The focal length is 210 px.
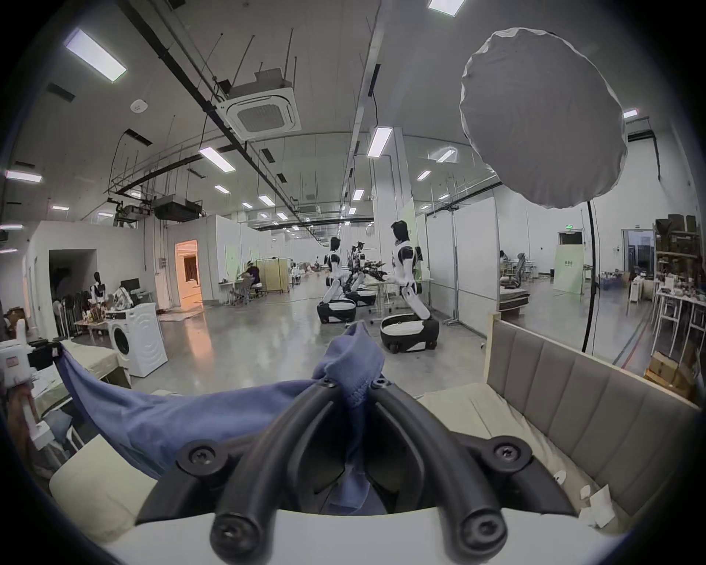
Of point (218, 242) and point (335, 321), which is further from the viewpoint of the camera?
point (218, 242)

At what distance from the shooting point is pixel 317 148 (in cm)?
622.5

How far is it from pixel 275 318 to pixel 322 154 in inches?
231.45

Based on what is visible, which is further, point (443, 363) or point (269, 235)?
point (269, 235)

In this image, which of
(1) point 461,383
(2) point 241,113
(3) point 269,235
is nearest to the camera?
(1) point 461,383

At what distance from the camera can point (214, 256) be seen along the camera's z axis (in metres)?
6.199

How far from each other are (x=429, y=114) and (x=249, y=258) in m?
8.016

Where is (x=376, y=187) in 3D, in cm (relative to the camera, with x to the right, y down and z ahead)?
(70.0, -287.8, 584.5)

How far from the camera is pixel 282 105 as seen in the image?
6.656 ft

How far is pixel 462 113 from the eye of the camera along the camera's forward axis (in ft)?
2.458

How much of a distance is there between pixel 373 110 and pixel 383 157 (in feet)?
5.122

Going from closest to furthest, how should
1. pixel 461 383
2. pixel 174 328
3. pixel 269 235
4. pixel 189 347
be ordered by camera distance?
1. pixel 461 383
2. pixel 189 347
3. pixel 174 328
4. pixel 269 235

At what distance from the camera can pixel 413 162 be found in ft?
22.714

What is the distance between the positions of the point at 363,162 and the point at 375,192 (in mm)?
1690

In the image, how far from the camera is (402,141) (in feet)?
18.534

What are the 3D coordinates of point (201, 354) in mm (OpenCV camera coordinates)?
(-2325, 1100, 2542)

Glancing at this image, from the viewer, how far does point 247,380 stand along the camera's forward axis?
196.8 centimetres

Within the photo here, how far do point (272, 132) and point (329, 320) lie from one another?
349.4cm

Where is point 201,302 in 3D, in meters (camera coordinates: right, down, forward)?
(-5.571, 0.733, 6.395)

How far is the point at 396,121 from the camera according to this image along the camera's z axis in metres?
4.972

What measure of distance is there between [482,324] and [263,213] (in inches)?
333.96

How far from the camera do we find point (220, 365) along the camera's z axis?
2254 mm

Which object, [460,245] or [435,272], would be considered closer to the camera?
[460,245]
